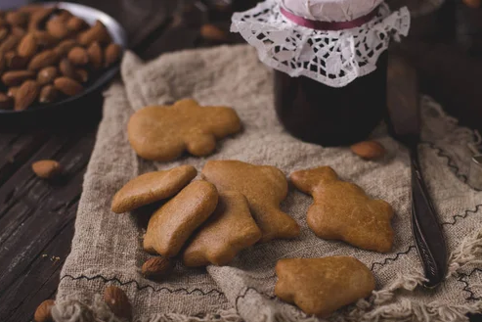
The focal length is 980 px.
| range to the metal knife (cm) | 66.1 |
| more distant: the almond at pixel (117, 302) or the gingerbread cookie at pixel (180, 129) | gingerbread cookie |
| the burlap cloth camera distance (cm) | 56.7 |
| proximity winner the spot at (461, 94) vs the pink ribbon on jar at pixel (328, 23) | pink ribbon on jar at pixel (328, 23) |
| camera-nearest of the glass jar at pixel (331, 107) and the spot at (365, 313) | spot at (365, 313) |
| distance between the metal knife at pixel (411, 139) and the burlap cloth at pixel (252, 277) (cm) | 16.5 |
